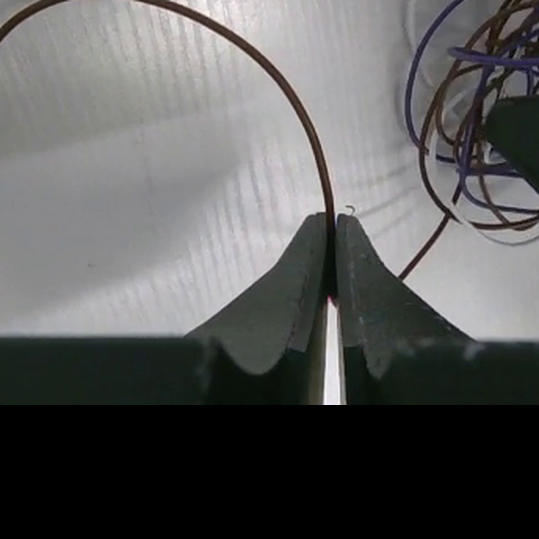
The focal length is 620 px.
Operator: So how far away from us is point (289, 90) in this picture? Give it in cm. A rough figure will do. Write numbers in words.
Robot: Seventeen centimetres
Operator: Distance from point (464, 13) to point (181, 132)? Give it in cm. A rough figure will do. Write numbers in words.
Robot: Nine centimetres
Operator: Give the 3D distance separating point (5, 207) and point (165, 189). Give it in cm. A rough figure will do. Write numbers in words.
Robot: Four centimetres
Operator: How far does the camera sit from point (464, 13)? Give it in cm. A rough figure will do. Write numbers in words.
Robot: Eighteen centimetres
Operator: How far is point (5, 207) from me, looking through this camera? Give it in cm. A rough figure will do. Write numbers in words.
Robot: Sixteen centimetres
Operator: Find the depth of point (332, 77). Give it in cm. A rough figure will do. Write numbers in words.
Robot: Seventeen centimetres
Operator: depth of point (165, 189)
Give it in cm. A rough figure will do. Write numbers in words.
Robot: Seventeen centimetres
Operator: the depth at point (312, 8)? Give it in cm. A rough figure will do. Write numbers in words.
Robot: Sixteen centimetres
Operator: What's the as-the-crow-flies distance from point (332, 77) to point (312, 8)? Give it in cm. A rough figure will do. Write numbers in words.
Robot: Two centimetres
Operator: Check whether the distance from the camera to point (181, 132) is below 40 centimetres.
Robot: Yes
